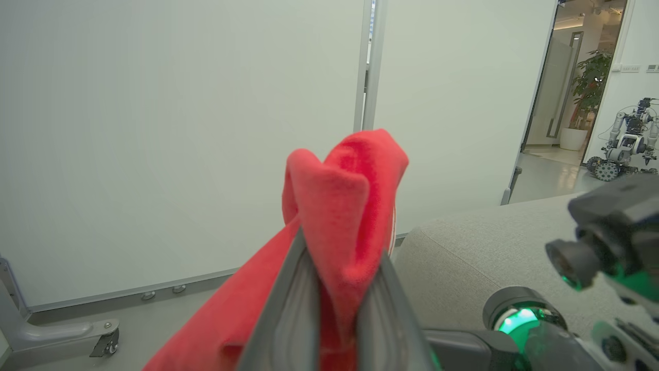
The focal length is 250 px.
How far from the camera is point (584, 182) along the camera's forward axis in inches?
106.64

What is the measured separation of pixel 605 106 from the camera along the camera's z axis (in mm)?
3063

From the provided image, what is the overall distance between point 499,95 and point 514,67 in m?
0.144

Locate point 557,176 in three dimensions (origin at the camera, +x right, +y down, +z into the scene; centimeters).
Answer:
(259.3, -1.5, 282.9)

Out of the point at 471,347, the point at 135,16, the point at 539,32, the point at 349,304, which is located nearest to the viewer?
the point at 349,304

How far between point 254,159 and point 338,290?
2.368 feet

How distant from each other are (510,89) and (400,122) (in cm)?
64.5

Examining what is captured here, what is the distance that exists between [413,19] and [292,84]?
47.9 centimetres

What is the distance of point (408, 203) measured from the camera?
1.087m

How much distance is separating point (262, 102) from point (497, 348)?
28.12 inches

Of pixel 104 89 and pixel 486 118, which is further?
pixel 486 118

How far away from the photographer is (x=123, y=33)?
1.736 ft

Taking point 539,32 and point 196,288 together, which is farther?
point 539,32

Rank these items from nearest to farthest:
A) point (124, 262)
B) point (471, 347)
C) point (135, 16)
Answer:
point (471, 347)
point (135, 16)
point (124, 262)

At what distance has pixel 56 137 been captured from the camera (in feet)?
1.734

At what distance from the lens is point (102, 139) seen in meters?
0.570

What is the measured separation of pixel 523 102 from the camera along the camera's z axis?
1.223 m

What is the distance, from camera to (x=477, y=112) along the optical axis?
1.101 metres

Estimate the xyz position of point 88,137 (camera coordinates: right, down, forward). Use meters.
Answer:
(-0.559, -0.093, 0.556)

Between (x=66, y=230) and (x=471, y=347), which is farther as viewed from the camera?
(x=66, y=230)

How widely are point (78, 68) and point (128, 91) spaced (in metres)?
0.101

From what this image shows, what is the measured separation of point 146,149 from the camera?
61.8 cm

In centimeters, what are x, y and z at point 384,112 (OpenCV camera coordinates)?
(19.0, -23.3, 89.8)
